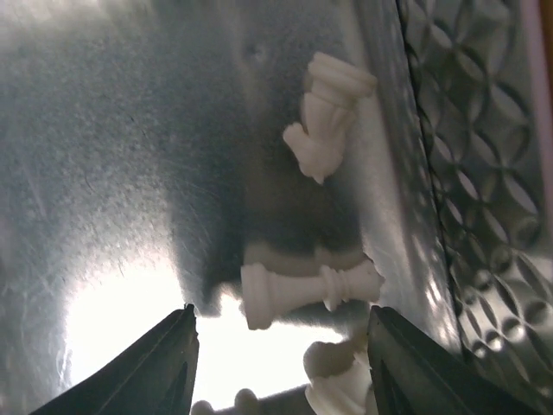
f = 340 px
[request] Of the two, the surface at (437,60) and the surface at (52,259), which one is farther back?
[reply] the surface at (52,259)
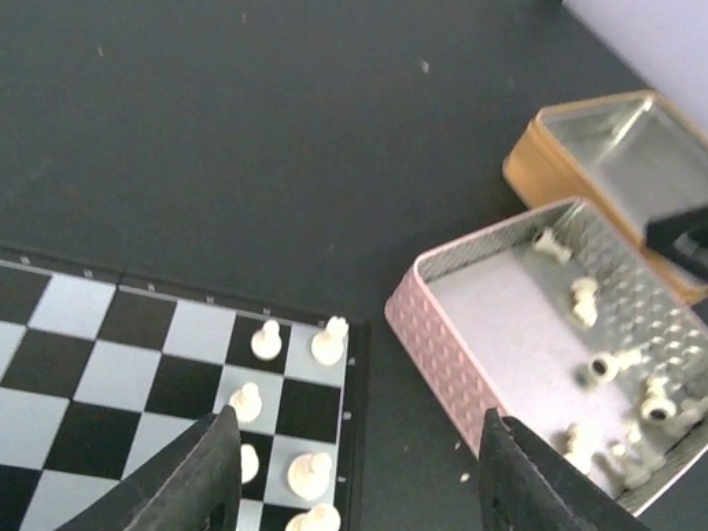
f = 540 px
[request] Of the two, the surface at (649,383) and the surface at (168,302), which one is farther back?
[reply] the surface at (649,383)
